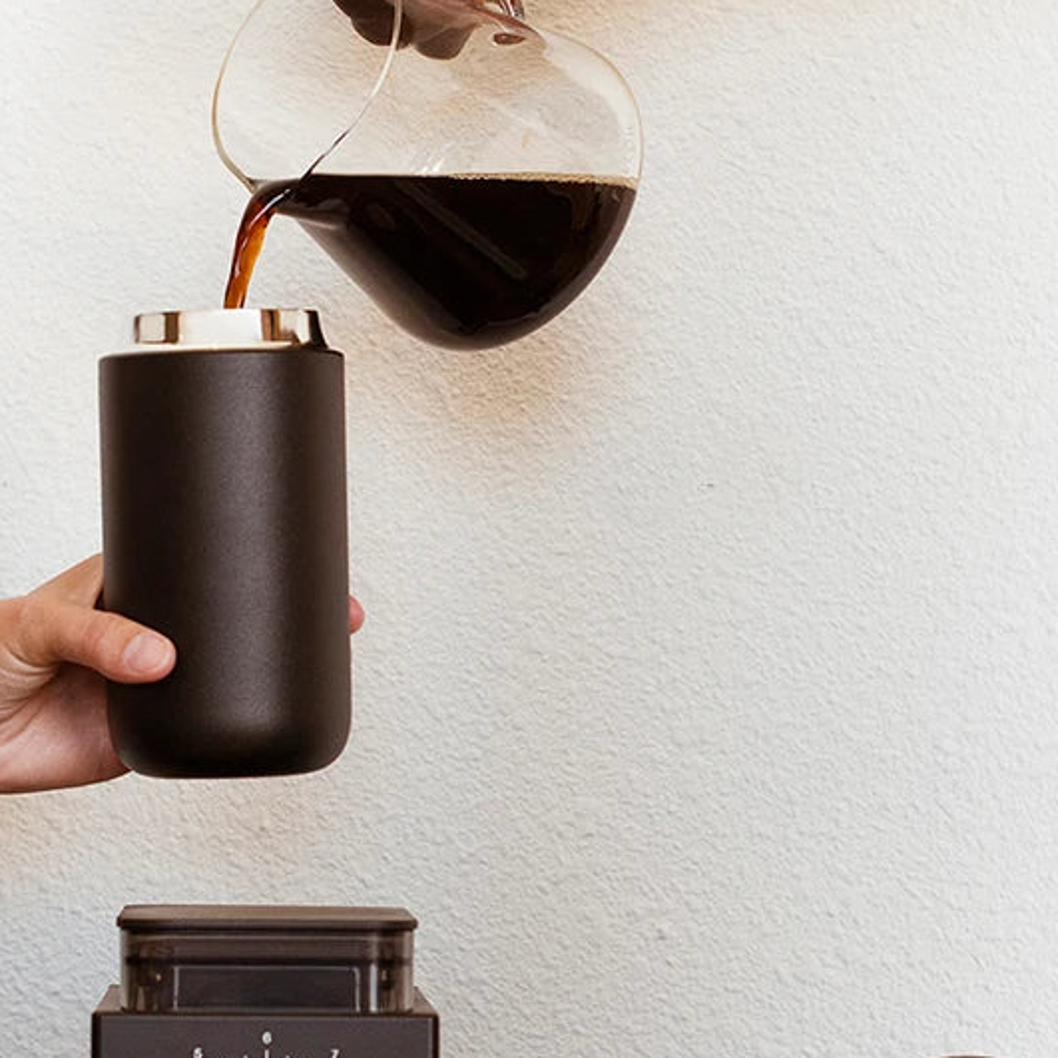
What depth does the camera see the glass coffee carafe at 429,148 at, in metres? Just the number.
1.277
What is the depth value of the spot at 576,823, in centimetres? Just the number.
152.6
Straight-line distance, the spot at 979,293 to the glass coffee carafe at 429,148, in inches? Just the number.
12.7
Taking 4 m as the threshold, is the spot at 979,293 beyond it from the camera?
no
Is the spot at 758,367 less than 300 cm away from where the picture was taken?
yes
